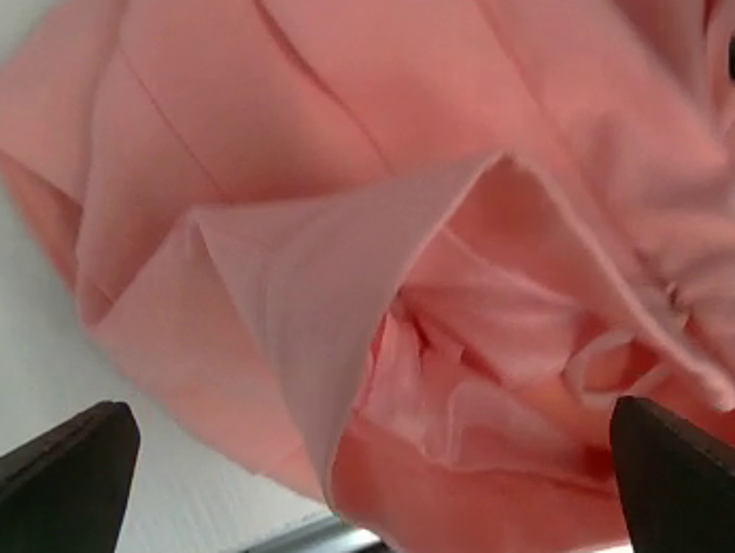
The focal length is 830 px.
**Question:** Depth estimate for the surface at (x=597, y=54), please. Use m. Tell me briefly.
**Answer:** Along the camera's viewing axis, the surface at (x=597, y=54) is 0.249 m out.

**Question:** Find the distance between the surface at (x=77, y=122) and the camera. Use m. Tell me briefly.
**Answer:** The estimated depth of the surface at (x=77, y=122) from the camera is 0.280 m.

**Question:** From where this photo was taken, how far away is the surface at (x=168, y=22) in m? Tell me briefly.
**Answer:** From the viewpoint of this photo, the surface at (x=168, y=22) is 0.268 m away.

**Question:** what depth is the surface at (x=100, y=147) at
Use m. Tell me briefly.
**Answer:** Looking through the camera, the surface at (x=100, y=147) is about 0.273 m away.

**Question:** Please determine how far apart the surface at (x=77, y=122) and the surface at (x=678, y=143) are. Use m. Tell me briefly.
**Answer:** The surface at (x=77, y=122) and the surface at (x=678, y=143) are 0.195 m apart.

**Question:** What depth does the camera see the surface at (x=164, y=373) at in m? Tell me briefly.
**Answer:** Measured from the camera, the surface at (x=164, y=373) is 0.275 m away.

